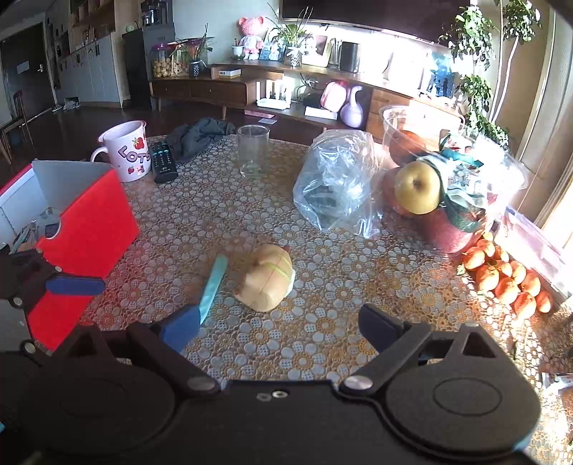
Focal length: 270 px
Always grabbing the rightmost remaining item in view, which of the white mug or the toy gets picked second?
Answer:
the white mug
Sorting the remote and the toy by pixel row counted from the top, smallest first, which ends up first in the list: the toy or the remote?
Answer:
the remote
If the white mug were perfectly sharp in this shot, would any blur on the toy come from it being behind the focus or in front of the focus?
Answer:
in front of the focus
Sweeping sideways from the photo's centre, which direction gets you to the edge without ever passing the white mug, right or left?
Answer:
right
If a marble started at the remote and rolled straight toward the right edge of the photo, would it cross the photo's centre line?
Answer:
yes
